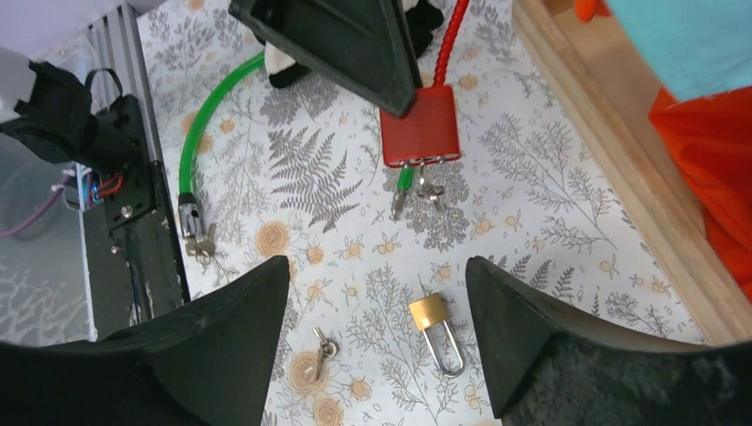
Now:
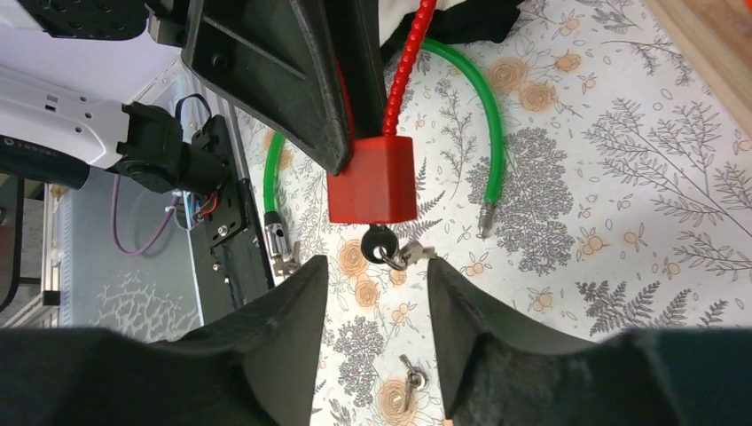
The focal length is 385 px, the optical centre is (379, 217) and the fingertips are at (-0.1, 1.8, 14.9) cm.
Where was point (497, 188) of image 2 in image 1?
[409, 178]
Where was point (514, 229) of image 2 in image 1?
[421, 213]
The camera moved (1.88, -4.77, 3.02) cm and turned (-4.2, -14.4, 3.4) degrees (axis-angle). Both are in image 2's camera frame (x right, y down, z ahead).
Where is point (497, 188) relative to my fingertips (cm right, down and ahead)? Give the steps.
In image 1: (409, 178)
Lens distortion: small
With the camera's turn undone = (409, 178) rotated by (4.2, 14.4, -3.4) degrees = (508, 141)
Shift in y = 141 - 188 = -47 px
Pixels from centre = 141 - 217 = -76 px
Depth = (focal length * move down - pixels from centre * move ahead) / shift = (385 * (-4.77) - (-76) * 3.02) / (-47) = (-1836.45 - (-229.52)) / (-47) = -1606.93 / (-47) = 34.2 cm
Right of the camera = (x - centre x) * depth / focal length = (497 - 379) * 34.2 / 385 = 10.5 cm
Down from the camera = (y - centre y) * depth / focal length = (188 - 217) * 34.2 / 385 = -2.6 cm
From the fingertips = (right, down, depth) - fingertips = (10.5, -2.6, 34.2) - (-0.1, 1.8, 14.9) = (10.6, -4.4, 19.3) cm
Would closing now pinch that exact spot? no
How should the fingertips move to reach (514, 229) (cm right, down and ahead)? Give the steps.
In image 1: (421, 213)
Lens distortion: small
With the camera's turn undone = (421, 213) rotated by (4.2, 14.4, -3.4) degrees = (523, 178)
Shift in y = 178 - 229 = -51 px
Pixels from centre = 178 - 217 = -39 px
Depth = (focal length * move down - pixels from centre * move ahead) / shift = (385 * (-4.77) - (-39) * 3.02) / (-51) = (-1836.45 - (-117.78)) / (-51) = -1718.67 / (-51) = 33.7 cm
Right of the camera = (x - centre x) * depth / focal length = (514 - 379) * 33.7 / 385 = 11.8 cm
Down from the camera = (y - centre y) * depth / focal length = (229 - 217) * 33.7 / 385 = 1.1 cm
From the fingertips = (right, down, depth) - fingertips = (11.8, 1.1, 33.7) - (-0.1, 1.8, 14.9) = (11.9, -0.7, 18.8) cm
Would closing now pinch that exact spot? no
